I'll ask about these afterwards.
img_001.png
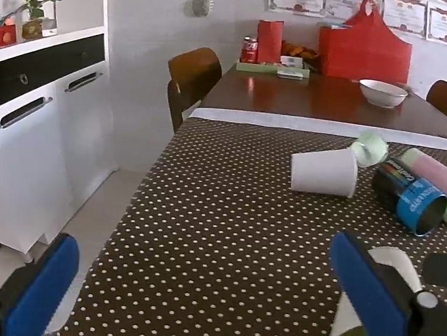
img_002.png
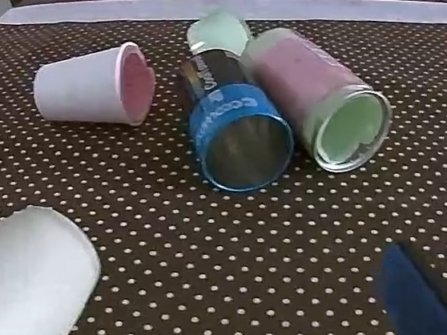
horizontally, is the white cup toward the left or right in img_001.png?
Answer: right
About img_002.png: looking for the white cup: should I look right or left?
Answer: left
